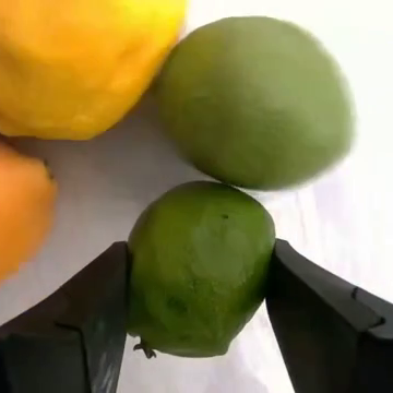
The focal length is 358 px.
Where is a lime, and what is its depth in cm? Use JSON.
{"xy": [199, 268], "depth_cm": 9.0}
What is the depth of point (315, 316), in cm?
7.3
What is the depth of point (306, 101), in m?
0.099
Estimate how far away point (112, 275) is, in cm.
8.2
